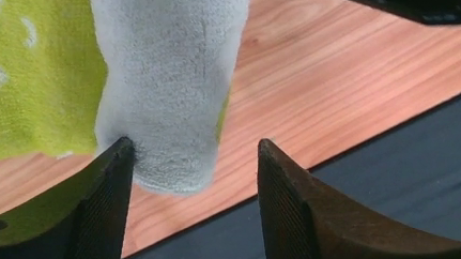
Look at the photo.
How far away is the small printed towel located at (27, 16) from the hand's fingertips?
Estimated at 0.071 metres.

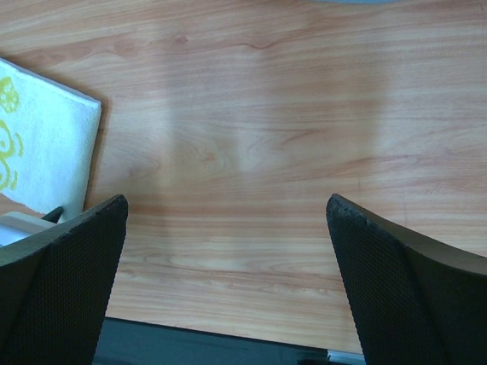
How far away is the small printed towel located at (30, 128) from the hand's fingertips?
Estimated at 0.230 metres.

